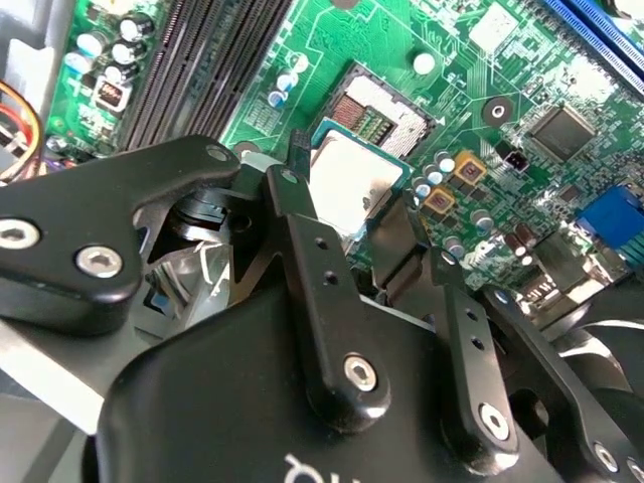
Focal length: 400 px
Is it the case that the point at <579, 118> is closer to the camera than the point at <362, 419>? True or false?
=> false
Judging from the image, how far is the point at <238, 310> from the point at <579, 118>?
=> roughly 15.9 cm
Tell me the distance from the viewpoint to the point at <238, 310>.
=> roughly 7.4 cm
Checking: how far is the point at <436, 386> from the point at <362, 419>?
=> roughly 2.7 cm
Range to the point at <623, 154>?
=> roughly 16.8 cm
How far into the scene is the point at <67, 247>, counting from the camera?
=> roughly 6.3 cm
